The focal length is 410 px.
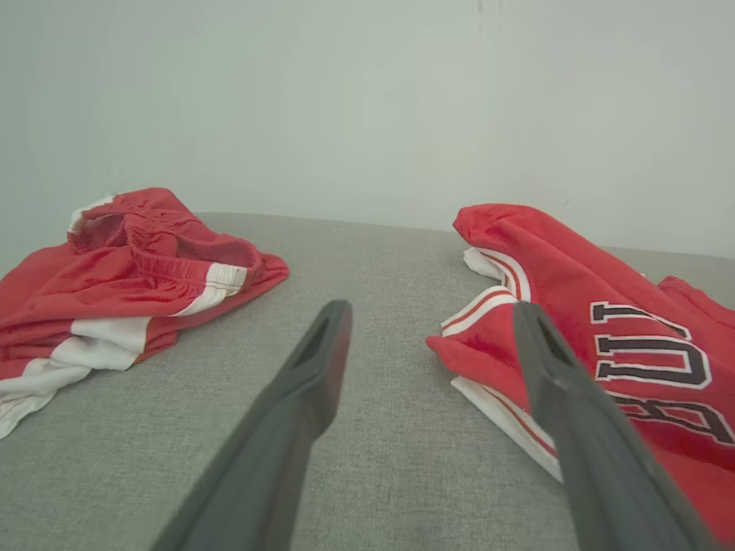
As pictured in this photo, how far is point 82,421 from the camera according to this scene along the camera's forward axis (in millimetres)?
231

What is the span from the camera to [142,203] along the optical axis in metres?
0.370

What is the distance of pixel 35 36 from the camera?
61.9 cm

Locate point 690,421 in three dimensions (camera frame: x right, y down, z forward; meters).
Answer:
(0.171, 0.077, 0.184)

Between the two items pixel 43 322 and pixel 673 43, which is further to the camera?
pixel 673 43

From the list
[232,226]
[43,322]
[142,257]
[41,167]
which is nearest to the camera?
[43,322]

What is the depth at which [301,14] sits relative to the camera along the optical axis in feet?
1.860

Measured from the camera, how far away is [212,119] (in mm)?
643

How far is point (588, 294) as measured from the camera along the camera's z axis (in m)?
0.259

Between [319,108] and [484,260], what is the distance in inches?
15.49

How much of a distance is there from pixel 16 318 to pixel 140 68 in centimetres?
51.4

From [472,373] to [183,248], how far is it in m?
0.256

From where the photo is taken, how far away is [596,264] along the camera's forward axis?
0.280 meters

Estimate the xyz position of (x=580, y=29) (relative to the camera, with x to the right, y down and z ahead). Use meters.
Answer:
(0.292, -0.340, 0.524)

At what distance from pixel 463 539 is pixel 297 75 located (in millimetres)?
611

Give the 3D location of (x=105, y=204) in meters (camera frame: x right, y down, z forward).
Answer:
(-0.220, -0.060, 0.364)

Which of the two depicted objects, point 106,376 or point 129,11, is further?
point 129,11

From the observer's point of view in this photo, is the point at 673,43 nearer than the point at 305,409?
No

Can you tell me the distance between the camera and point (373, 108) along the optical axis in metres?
0.606

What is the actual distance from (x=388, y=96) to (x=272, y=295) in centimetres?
39.9

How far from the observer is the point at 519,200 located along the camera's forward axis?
0.635 metres

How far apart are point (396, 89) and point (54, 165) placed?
1.867ft

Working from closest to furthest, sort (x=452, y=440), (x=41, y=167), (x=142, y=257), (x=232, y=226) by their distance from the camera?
(x=452, y=440), (x=142, y=257), (x=232, y=226), (x=41, y=167)
